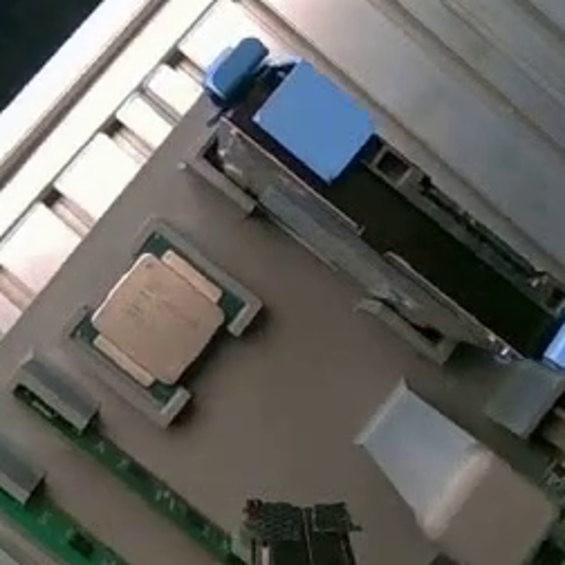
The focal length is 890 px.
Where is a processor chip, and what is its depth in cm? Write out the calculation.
Position in the image: (158, 317)
Edge pixels: (120, 367), (195, 272)
Size in pixels = √((195 − 120)² + (367 − 272)²) = 121 px
Actual size ≈ 4.9 cm
Distance from the camera = focal length × actual size / size in pixels = 890 × 4.9 / 121 = 36.0 cm
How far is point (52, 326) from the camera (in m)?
0.369
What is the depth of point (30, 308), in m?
0.371
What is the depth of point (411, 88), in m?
0.390
